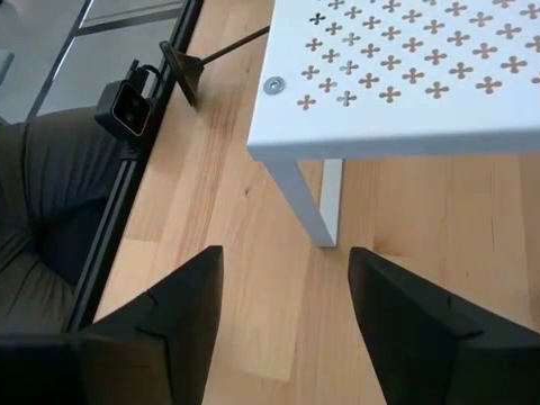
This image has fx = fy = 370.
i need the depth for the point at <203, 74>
Around 40.6 cm
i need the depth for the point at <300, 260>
Around 28.2 cm
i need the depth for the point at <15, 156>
Around 45.4 cm
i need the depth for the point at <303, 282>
Around 27.4 cm
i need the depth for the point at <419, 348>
Around 7.1 cm
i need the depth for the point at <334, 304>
Around 26.1 cm
